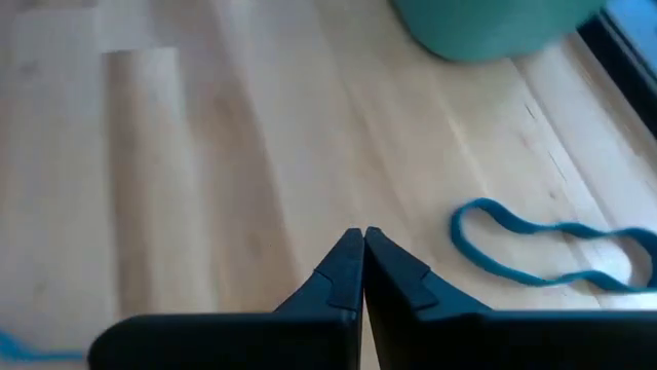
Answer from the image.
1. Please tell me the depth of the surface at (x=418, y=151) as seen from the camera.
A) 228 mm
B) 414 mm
A
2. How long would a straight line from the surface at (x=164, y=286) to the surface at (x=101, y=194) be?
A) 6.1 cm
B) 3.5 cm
A
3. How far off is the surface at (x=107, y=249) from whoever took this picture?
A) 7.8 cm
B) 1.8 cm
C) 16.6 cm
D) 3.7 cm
C
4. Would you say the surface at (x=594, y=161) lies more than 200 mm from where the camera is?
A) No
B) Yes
B
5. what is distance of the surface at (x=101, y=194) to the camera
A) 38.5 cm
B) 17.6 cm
B
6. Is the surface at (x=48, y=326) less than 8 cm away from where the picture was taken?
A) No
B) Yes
A
